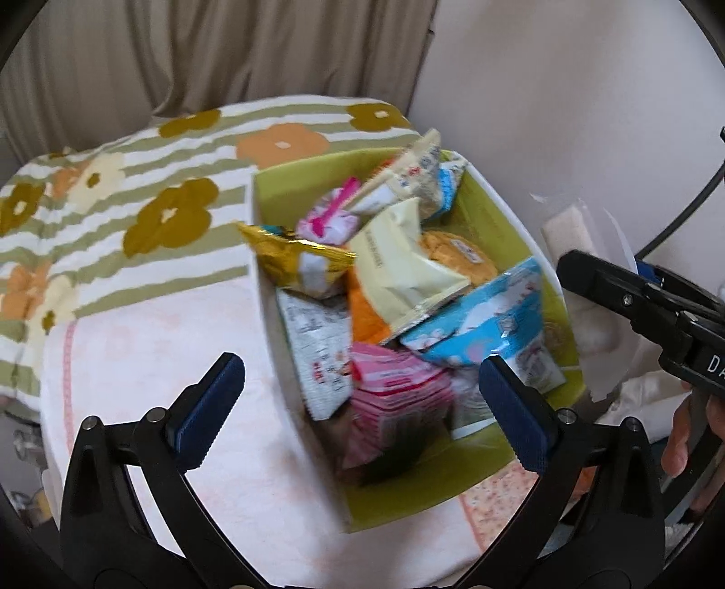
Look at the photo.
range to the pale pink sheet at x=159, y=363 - 25 cm
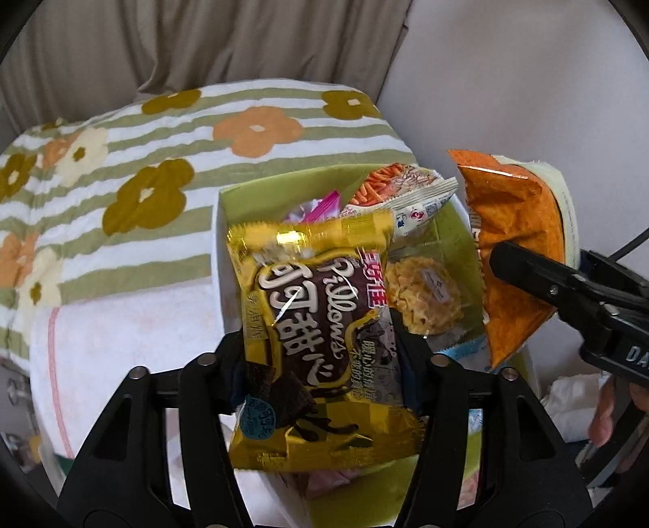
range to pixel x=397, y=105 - 103 cm
